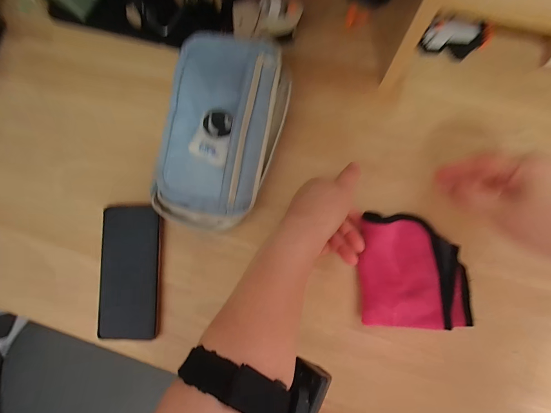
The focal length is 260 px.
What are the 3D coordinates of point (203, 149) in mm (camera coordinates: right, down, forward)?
(-76, -61, 281)

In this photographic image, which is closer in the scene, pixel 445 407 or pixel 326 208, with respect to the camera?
pixel 326 208

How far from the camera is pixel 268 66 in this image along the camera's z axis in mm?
295

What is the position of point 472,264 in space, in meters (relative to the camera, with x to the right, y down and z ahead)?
(0.212, 0.062, 0.283)

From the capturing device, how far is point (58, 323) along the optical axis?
1.066ft

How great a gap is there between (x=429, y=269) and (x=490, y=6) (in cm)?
24.1

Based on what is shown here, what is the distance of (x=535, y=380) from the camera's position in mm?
276

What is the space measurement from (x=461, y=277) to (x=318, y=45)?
0.325 m

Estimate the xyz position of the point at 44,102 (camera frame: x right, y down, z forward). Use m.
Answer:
(-0.328, -0.148, 0.373)

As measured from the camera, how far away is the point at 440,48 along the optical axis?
1.056 ft

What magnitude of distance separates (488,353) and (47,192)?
56.5 centimetres

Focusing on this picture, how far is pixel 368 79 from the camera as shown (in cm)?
33.1

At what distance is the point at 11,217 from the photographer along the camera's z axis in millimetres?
343

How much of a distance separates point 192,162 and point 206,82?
9.0 cm

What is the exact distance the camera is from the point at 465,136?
0.319m

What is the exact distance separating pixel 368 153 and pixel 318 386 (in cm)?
25.4

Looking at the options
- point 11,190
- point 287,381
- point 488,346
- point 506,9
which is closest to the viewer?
point 287,381

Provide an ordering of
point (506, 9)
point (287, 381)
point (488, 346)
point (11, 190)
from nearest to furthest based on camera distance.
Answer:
point (287, 381), point (506, 9), point (488, 346), point (11, 190)

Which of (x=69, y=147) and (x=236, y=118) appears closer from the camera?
(x=236, y=118)

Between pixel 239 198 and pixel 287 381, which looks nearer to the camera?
pixel 287 381

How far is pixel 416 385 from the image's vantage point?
293 millimetres

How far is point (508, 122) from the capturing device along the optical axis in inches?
12.37

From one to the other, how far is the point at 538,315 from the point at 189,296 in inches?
15.36
